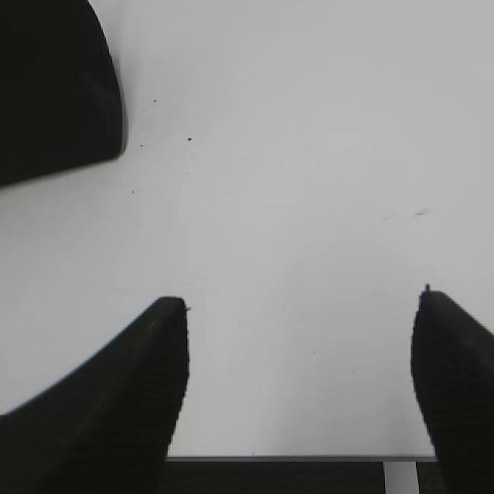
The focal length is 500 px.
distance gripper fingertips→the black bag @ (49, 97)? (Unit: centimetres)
approx. 35.7 cm

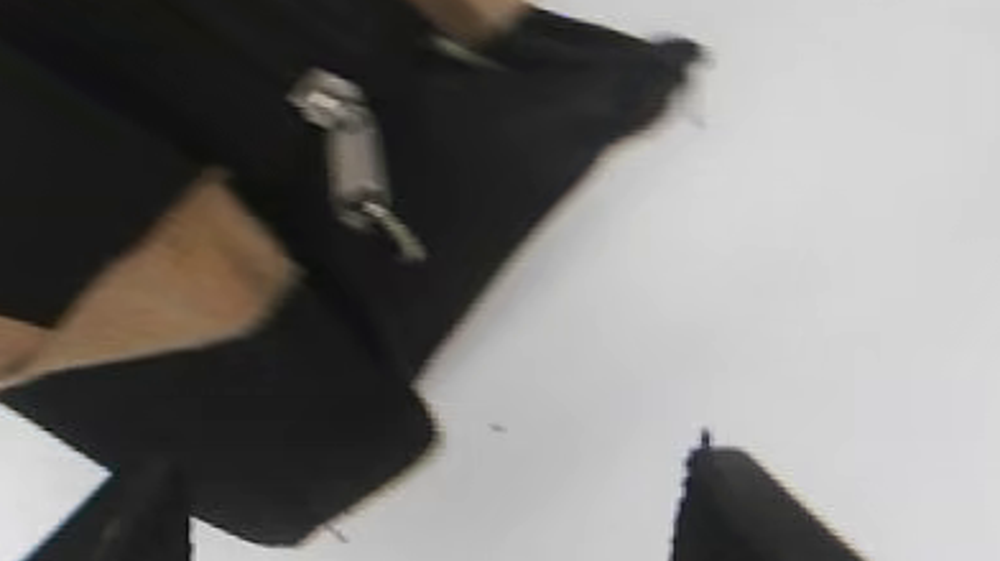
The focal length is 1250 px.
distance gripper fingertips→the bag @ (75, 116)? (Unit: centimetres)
approx. 22.3 cm

